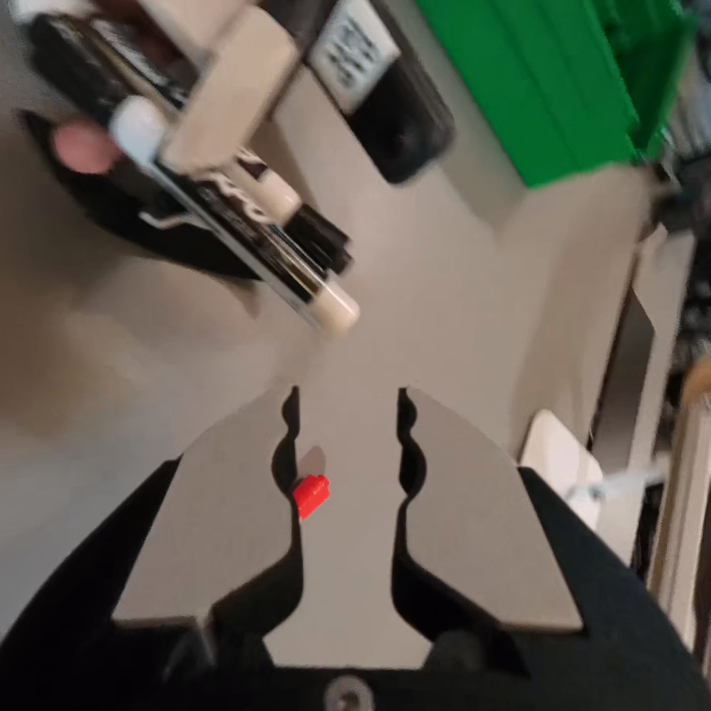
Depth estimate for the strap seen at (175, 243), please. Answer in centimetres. Approximately 22.2 centimetres
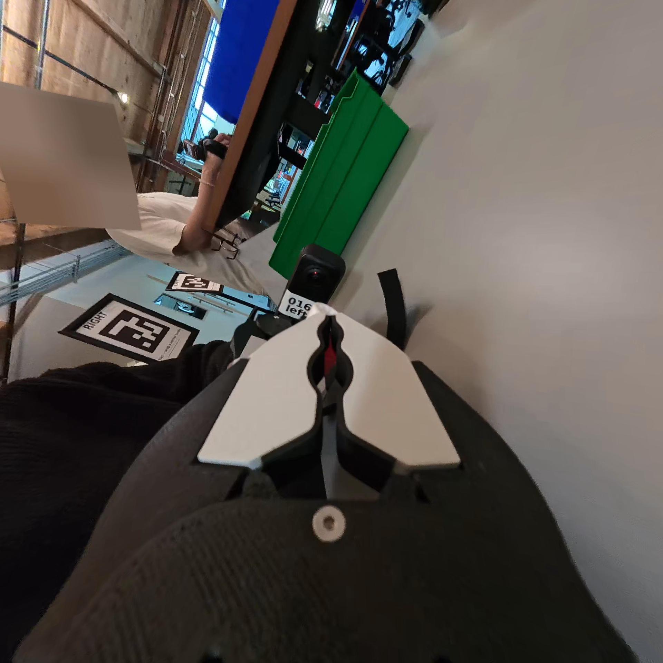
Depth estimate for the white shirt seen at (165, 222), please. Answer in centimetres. Approximately 94.3 centimetres
